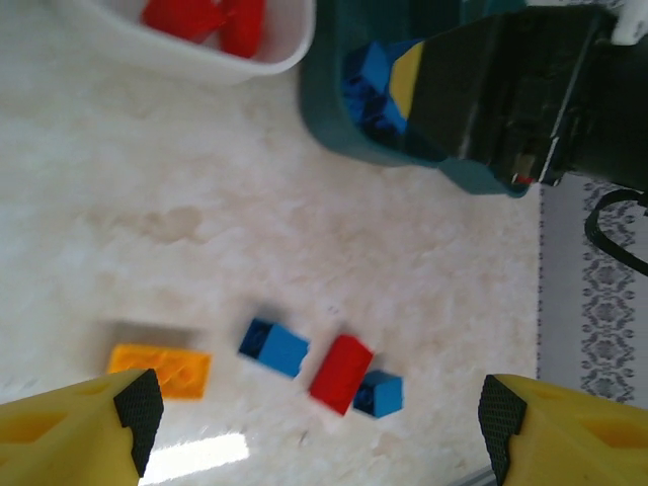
Tell me the end-effector-frame translation to the white tub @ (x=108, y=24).
A) 108 mm left, 85 mm down and 160 mm forward B) 108 mm right, 85 mm up and 160 mm forward C) 108 mm left, 85 mm up and 160 mm forward D) 108 mm right, 85 mm down and 160 mm forward
C) 108 mm left, 85 mm up and 160 mm forward
How much space is there between your fingertips and the small blue brick @ (x=268, y=343)?
A) 204 mm B) 126 mm
A) 204 mm
How far are the pincers' tips from the orange brick @ (x=180, y=369)?
A) 103 mm B) 720 mm C) 197 mm D) 377 mm
C) 197 mm
